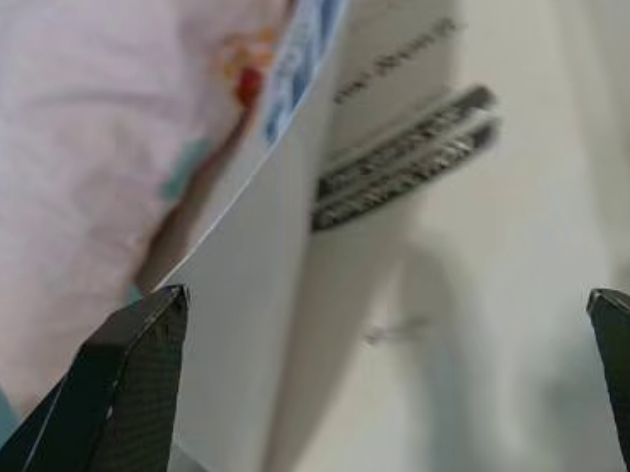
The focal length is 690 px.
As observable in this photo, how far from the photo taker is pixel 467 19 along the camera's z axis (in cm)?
21.4

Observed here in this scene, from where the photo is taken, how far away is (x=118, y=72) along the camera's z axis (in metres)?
0.304

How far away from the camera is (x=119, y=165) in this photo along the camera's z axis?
315 millimetres

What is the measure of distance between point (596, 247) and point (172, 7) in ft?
0.718

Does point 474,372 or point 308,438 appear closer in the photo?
point 474,372

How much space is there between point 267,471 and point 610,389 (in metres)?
0.132

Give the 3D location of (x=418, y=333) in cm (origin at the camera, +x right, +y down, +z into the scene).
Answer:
(2.7, 2.6, 18.2)

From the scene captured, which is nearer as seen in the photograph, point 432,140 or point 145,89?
point 432,140

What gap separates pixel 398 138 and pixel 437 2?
0.053m

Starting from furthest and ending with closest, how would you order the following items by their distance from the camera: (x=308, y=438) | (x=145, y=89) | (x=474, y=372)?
(x=145, y=89) → (x=308, y=438) → (x=474, y=372)

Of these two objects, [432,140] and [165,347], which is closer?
[165,347]

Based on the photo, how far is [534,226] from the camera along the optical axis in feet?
0.559

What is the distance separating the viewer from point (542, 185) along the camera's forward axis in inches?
6.82

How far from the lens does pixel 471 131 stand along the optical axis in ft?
0.635

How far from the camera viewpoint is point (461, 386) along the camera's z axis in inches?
6.76

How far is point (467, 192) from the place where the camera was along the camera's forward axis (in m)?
0.186

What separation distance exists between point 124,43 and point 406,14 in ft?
0.438

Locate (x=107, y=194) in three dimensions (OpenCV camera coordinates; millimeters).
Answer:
(-96, -19, 317)

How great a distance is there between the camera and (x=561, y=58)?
184mm

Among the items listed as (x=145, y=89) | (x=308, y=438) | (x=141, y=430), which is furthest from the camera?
(x=145, y=89)

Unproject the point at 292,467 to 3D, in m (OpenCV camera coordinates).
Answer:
(-0.007, 0.069, 0.204)

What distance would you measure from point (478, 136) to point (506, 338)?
5.8 cm

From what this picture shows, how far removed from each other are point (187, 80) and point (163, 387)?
0.237 metres
